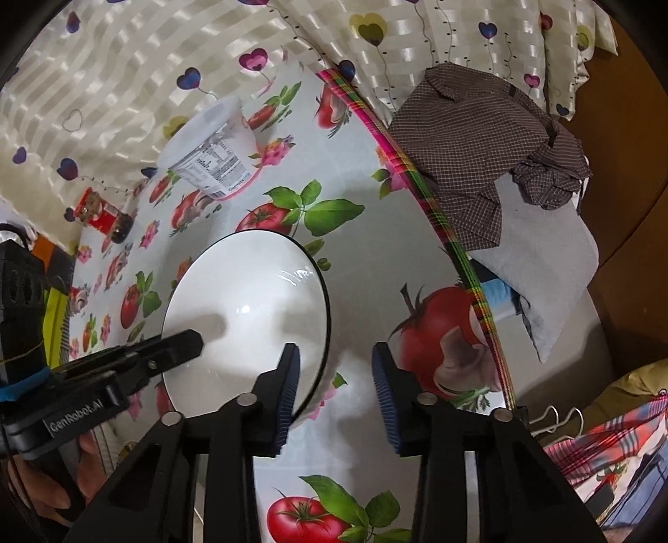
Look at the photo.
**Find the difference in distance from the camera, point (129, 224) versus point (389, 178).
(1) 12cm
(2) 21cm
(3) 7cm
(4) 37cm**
2

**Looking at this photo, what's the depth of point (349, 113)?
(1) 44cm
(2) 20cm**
2

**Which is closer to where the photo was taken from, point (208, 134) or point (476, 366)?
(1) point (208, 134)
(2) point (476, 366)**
2

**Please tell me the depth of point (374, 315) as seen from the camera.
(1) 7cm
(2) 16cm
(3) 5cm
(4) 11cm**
2

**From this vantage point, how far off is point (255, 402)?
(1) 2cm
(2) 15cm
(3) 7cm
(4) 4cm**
3

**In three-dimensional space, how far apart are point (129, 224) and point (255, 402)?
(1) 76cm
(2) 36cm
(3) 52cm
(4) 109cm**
3

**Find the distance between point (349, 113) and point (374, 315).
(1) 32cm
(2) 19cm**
2

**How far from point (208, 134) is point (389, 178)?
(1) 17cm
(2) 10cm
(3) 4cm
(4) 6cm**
1

